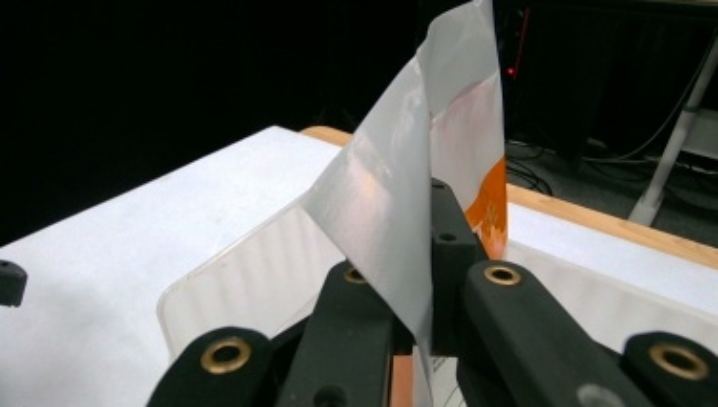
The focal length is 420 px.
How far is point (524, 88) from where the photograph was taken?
1.783 m

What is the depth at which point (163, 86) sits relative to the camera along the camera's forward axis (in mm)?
1039

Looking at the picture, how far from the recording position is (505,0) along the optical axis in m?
0.951

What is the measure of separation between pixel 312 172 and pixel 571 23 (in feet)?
4.600

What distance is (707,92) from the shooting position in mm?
1255

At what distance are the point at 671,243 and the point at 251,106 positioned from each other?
3.735 ft

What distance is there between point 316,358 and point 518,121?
1.934 meters

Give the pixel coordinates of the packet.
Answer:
(422, 169)

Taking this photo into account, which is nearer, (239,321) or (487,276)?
(487,276)

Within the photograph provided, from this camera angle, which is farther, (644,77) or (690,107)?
(644,77)

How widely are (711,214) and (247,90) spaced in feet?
5.401

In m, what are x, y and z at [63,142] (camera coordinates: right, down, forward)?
(-0.639, -0.133, 0.911)

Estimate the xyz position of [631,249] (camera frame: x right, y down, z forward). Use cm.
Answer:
(22.0, 3.7, 32.8)

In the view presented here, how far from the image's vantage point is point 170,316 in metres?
0.188

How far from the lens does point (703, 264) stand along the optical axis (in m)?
0.335

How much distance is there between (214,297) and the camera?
204 mm

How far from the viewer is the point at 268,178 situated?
438 millimetres
